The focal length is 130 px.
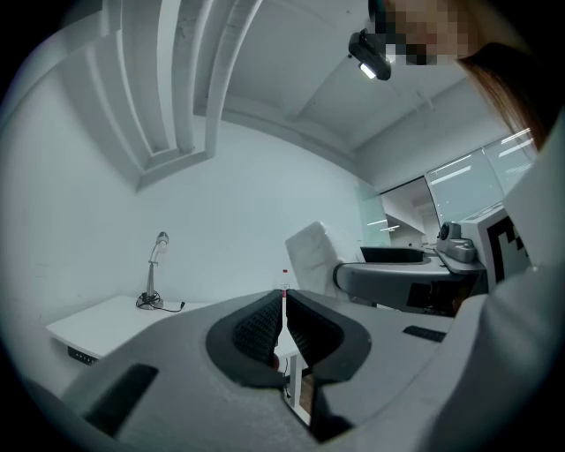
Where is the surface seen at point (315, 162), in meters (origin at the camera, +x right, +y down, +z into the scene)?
(0.417, -0.808, 1.600)

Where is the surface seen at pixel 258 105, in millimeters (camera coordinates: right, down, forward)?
(-378, -1819, 1595)

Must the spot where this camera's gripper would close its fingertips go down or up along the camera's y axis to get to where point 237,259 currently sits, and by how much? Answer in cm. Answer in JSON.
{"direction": "down", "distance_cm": 19.3}

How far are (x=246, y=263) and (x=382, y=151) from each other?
10.675 feet

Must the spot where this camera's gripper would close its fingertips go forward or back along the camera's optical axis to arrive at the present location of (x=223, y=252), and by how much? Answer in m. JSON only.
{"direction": "forward", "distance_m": 0.761}

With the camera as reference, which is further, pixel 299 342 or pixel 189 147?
pixel 189 147

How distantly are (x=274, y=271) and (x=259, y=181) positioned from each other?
777 mm

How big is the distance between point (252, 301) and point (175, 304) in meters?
0.92

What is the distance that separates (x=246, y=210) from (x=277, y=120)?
1.62 metres

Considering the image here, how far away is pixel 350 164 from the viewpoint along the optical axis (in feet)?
7.92

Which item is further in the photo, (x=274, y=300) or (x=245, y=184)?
(x=245, y=184)

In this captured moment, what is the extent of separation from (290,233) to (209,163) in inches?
35.77

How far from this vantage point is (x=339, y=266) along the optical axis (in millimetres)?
107

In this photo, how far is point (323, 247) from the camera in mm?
124

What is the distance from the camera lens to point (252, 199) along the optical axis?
3.500ft

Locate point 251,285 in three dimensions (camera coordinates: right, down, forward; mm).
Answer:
(-232, 437, 901)

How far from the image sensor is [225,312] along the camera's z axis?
0.202 feet

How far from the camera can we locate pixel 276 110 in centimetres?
174.8

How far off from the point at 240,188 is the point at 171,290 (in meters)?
0.89

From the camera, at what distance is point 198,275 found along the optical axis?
75.5cm

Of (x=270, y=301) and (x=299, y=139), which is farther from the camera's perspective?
(x=299, y=139)

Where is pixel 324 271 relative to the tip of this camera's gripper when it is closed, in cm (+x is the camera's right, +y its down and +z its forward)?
(3.1, -1.0, 0.9)

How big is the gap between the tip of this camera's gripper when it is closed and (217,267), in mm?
879

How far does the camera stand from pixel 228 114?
1.33 meters

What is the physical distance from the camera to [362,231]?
1744mm

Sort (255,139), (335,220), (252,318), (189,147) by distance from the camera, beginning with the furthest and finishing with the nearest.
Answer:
1. (335,220)
2. (255,139)
3. (189,147)
4. (252,318)

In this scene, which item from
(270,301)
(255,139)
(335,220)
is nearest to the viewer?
(270,301)
